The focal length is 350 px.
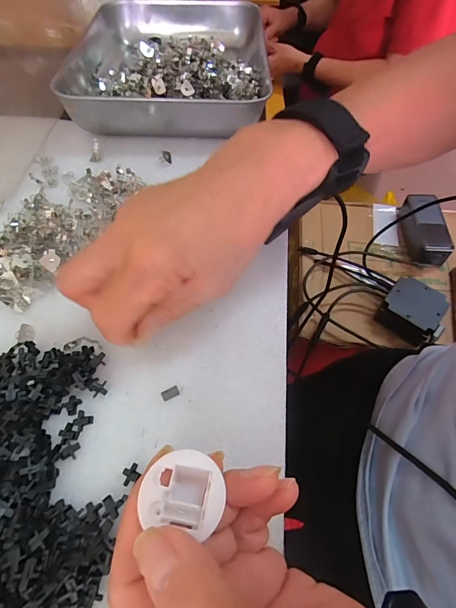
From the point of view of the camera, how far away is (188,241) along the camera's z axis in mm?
160

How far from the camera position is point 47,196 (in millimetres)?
283

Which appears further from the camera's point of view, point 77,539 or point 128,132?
point 128,132

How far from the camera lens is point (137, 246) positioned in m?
0.161

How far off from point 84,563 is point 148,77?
378 millimetres

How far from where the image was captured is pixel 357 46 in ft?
2.338

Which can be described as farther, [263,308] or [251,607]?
[263,308]

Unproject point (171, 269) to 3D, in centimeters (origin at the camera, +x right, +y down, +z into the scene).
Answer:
(-2.6, -1.7, 16.2)

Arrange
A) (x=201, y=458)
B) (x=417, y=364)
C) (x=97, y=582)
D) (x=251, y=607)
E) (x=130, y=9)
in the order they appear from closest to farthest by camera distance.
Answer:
(x=251, y=607) → (x=201, y=458) → (x=97, y=582) → (x=417, y=364) → (x=130, y=9)

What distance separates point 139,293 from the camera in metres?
0.167

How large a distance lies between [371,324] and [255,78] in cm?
38.9

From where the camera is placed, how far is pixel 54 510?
181 mm

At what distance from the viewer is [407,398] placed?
0.315 m

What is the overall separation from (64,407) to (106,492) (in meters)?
0.052

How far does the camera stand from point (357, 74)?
2.456ft

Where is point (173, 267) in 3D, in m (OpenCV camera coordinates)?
(-0.025, -0.017, 0.162)

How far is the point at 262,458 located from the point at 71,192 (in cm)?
25.3

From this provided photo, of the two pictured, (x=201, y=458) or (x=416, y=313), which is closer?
(x=201, y=458)

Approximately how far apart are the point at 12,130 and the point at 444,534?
48.6cm

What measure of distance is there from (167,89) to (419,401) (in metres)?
0.364

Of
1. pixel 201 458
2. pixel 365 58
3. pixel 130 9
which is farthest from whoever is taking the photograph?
pixel 365 58

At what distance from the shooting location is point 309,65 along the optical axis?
75.9cm

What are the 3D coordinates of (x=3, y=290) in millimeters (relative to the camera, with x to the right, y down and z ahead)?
(-155, -10, 244)
